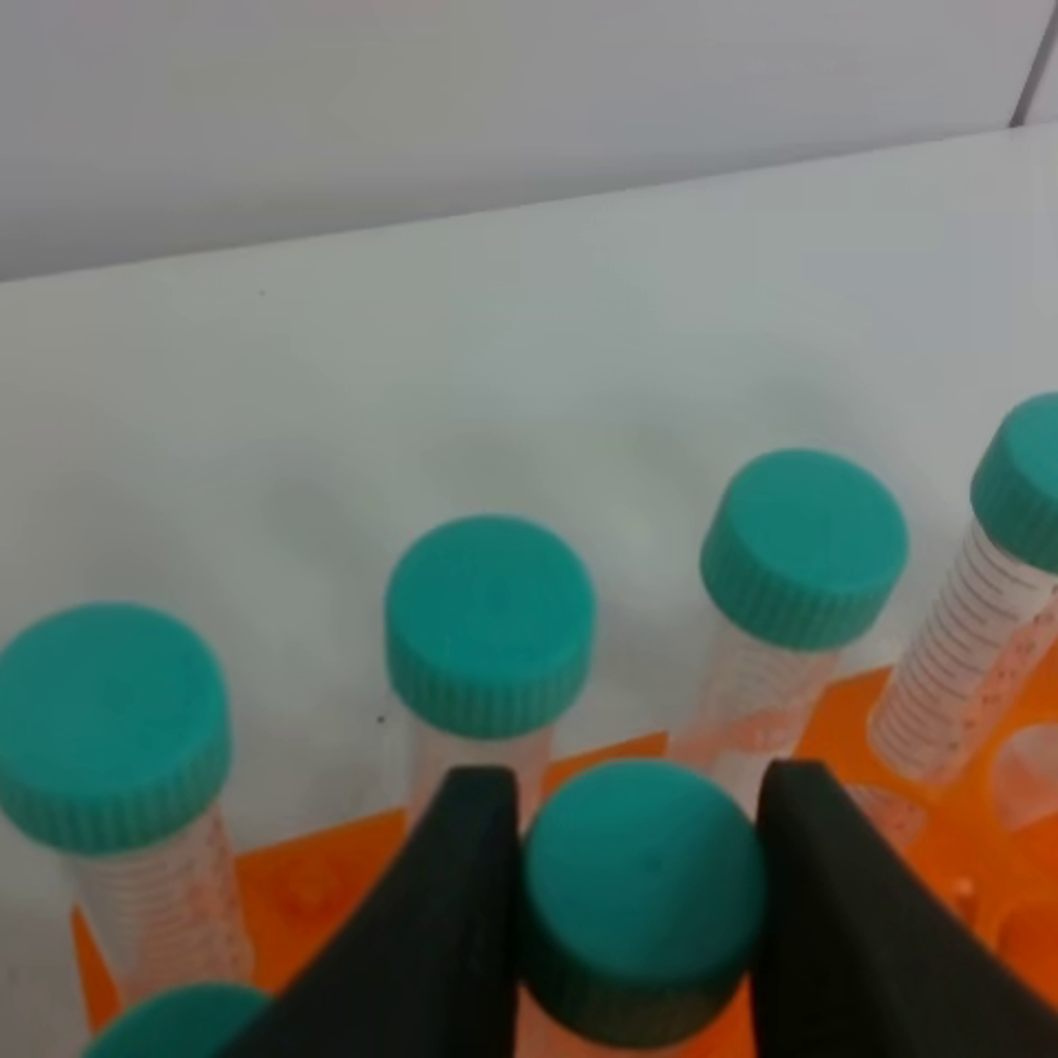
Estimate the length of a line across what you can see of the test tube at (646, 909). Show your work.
Real span ~ 1.9 cm
Edges: (523, 909), (761, 909)
Span in pixels = 761 - 523 = 238 px
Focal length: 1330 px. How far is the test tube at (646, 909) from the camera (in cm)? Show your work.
Depth = focal length * real span / span in pixels = 1330 * 1.9 / 238 = 10.6 cm
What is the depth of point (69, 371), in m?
0.295
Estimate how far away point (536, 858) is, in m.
0.106
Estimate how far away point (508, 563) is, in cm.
12.1
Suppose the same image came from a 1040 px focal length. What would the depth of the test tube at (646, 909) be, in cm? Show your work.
Depth = focal length * real span / span in pixels = 1040 * 1.9 / 238 = 8.3 cm
